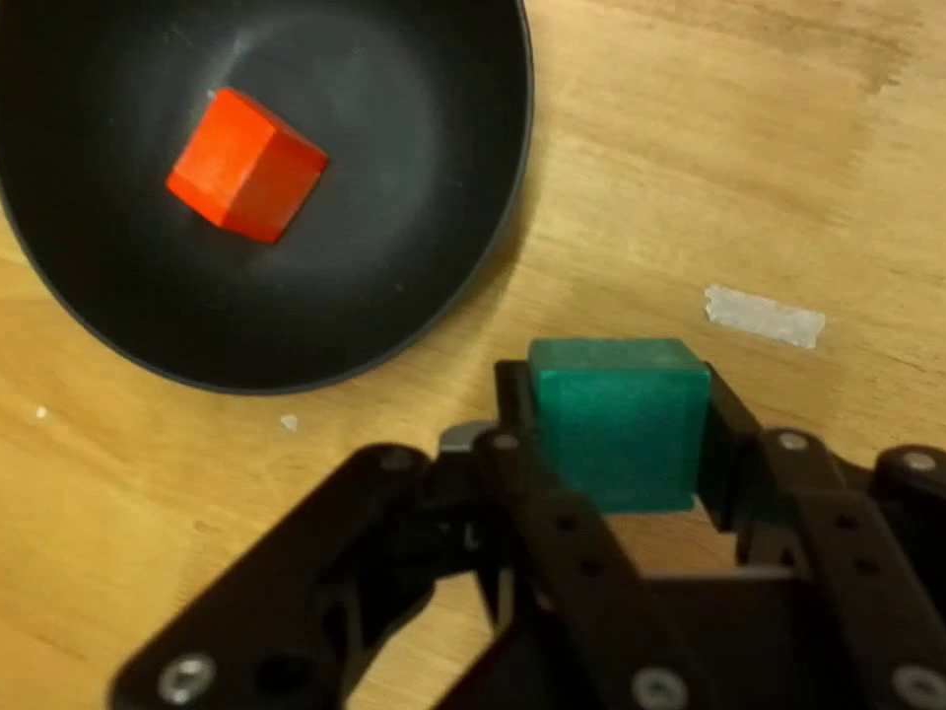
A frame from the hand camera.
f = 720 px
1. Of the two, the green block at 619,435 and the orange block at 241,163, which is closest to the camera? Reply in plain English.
The green block is nearer.
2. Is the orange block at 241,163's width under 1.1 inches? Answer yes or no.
No
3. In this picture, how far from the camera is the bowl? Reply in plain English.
The camera is 10.5 inches from the bowl.
